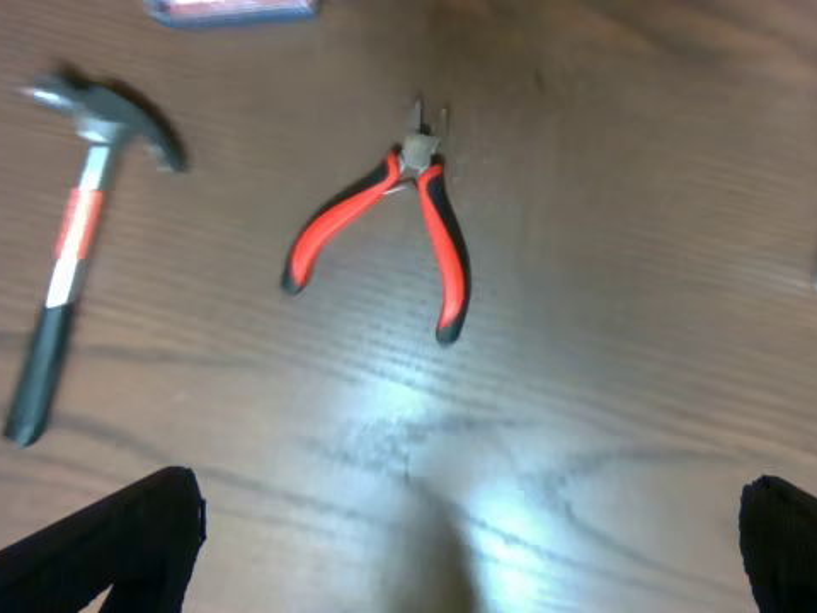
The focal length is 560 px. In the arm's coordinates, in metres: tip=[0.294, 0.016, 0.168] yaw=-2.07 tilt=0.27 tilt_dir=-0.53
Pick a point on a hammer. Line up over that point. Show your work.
Hammer: pixel (113, 111)
Going straight down, the gripper lands at: (469, 311)
Gap right in the picture ≈ -0.158 m
Gap up in the picture ≈ 0.090 m
Picture right, in the arm's axes = (cos(yaw), sin(yaw)) = (cos(-2.07), sin(-2.07)) = (-0.479, -0.878)
Picture up, in the arm's axes = (-sin(yaw), cos(yaw)) = (0.878, -0.479)
Move = gap right × picture right + gap up × picture up = -0.158 × (-0.479, -0.878) + 0.090 × (0.878, -0.479) = (0.155, 0.096) m
Goal = tip + move = (0.294, 0.016) + (0.155, 0.096) = (0.449, 0.112) m
Distance to move = √(0.155² + 0.096²) = 0.182 m
Lined up to begin with (within 0.02 m)? 0.182 ≥ 0.02, so no
